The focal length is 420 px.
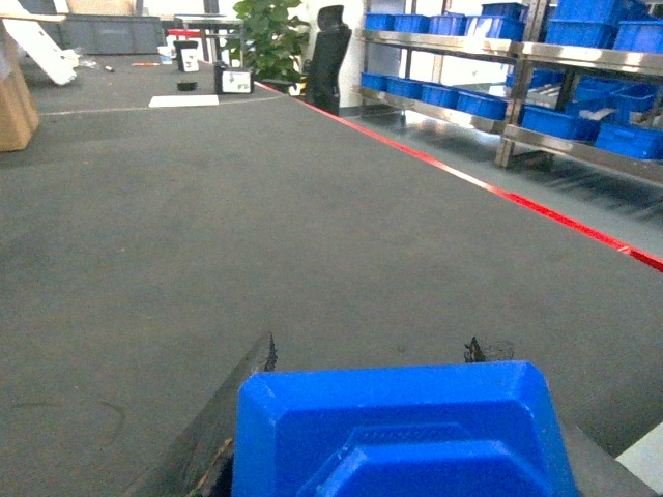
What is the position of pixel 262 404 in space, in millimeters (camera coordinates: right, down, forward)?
(-12, 22, 62)

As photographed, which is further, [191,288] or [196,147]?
[196,147]

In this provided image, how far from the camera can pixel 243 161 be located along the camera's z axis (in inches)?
35.09

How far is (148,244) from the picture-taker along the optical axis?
1.867 ft

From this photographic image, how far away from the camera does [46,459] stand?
298mm

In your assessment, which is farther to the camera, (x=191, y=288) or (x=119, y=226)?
(x=119, y=226)

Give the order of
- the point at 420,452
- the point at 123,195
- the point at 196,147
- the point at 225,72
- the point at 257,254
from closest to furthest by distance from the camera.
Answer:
the point at 420,452, the point at 257,254, the point at 123,195, the point at 196,147, the point at 225,72

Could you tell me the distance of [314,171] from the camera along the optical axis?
0.849 metres

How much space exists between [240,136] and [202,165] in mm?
217

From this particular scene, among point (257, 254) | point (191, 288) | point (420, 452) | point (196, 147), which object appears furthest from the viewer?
point (196, 147)

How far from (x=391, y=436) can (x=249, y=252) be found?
1.695 ft

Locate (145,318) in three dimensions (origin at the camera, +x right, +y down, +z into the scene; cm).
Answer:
(-20.3, 6.2, 43.5)

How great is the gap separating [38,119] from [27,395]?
1.020 m

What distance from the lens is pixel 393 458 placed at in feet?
0.184

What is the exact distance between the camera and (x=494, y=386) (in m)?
0.063

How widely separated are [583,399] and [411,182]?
0.529 meters

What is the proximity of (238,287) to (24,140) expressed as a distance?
0.780 meters

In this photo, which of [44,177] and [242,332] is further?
[44,177]

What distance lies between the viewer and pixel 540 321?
452 millimetres

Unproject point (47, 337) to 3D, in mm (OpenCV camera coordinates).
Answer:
(-285, 76, 405)

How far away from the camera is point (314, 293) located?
1.577ft

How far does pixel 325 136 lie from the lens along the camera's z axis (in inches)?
42.14

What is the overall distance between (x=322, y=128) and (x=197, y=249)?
675 millimetres
